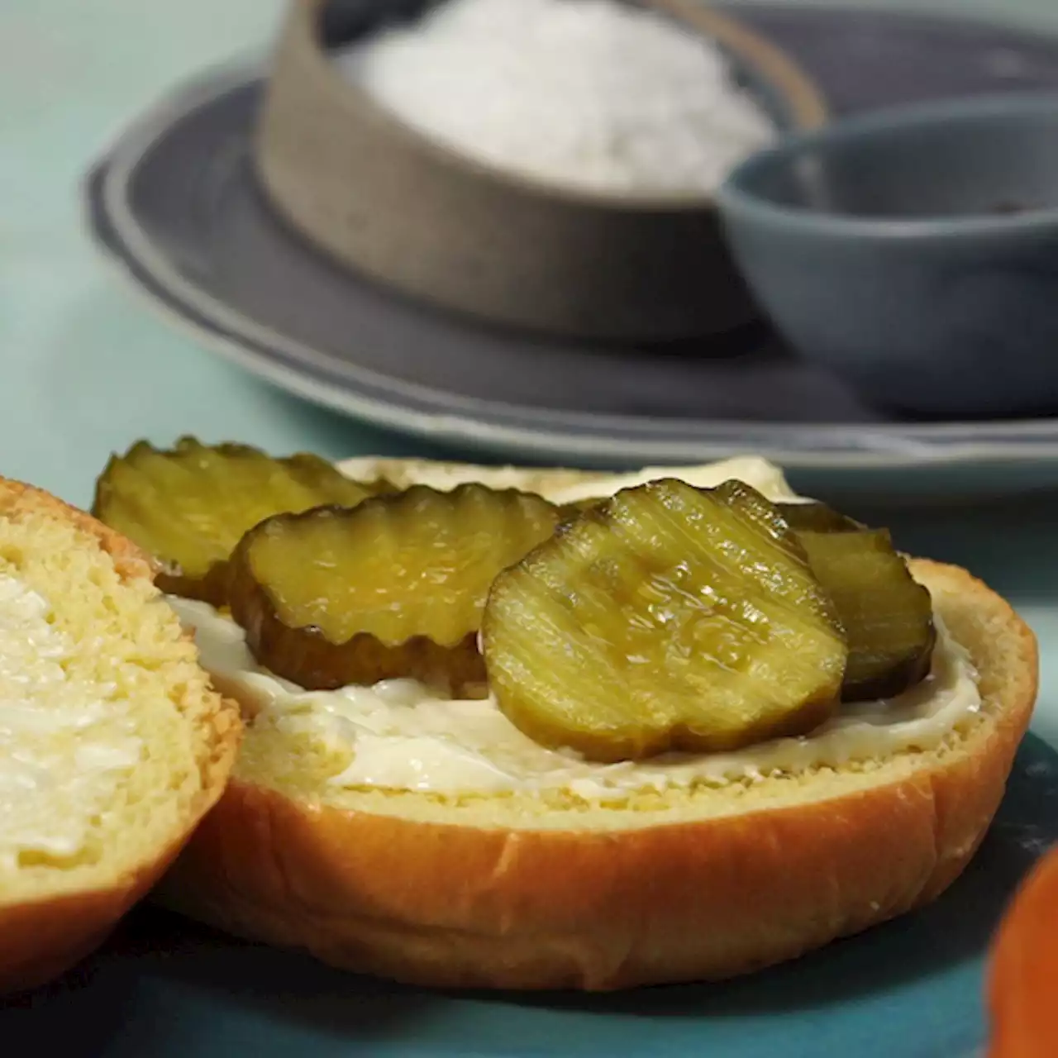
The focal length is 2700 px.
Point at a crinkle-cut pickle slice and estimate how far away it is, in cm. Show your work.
Pixel: (665, 630)
Edge pixels: (484, 642), (837, 617)
Size in pixels = √((837 - 484)² + (642 - 617)²) = 354 px
True size ≈ 4.0 cm
Depth = focal length · true size / size in pixels = 2700 · 4.0 / 354 = 30.5 cm
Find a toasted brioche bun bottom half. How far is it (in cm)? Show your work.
Pixel: (617, 858)
Edge pixels: (166, 903), (1004, 782)
Size in pixels = √((1004 - 166)² + (903 - 782)²) = 847 px
True size ≈ 9.3 cm
Depth = focal length · true size / size in pixels = 2700 · 9.3 / 847 = 29.6 cm
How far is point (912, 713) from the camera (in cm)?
31.9
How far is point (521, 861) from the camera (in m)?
0.293
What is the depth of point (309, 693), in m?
0.313
